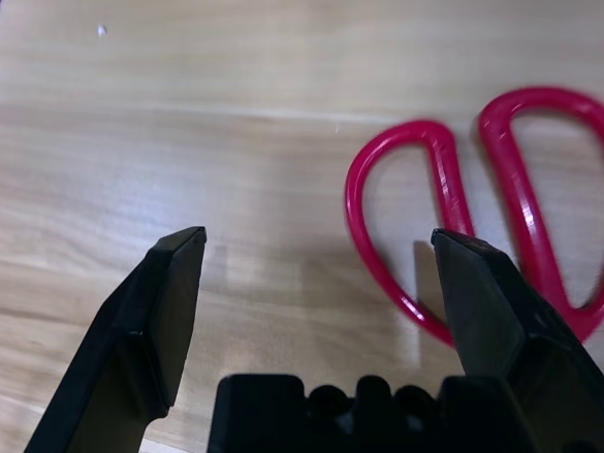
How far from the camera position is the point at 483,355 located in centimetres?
9.5

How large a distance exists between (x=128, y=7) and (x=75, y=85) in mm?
47

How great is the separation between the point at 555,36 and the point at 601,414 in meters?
0.136

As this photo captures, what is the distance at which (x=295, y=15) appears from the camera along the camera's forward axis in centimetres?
17.5

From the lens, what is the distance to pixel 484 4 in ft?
0.511

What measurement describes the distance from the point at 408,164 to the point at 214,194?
7.9 cm

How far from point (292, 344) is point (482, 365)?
0.074 m

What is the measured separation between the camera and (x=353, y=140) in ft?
0.525

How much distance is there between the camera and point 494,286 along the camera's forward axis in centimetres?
9.2

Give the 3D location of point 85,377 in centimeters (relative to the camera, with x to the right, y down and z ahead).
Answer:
(-3.6, 2.5, 6.7)

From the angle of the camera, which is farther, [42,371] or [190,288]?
[42,371]

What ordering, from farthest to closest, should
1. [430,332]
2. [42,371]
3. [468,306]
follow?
1. [42,371]
2. [430,332]
3. [468,306]

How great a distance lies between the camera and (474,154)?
0.486 feet

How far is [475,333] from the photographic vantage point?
99mm

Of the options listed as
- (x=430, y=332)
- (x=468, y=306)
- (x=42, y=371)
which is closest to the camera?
(x=468, y=306)

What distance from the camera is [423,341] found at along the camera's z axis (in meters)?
0.142

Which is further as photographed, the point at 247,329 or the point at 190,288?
the point at 247,329

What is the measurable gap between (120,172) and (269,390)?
0.502 ft

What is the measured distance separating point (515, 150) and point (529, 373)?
86mm

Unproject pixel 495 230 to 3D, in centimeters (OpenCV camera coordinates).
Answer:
(6.7, 0.1, 14.3)

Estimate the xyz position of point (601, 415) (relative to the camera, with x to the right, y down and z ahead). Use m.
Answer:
(0.047, 0.030, 0.065)

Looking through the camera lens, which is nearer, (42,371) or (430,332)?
(430,332)

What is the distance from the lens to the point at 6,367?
18.0 cm
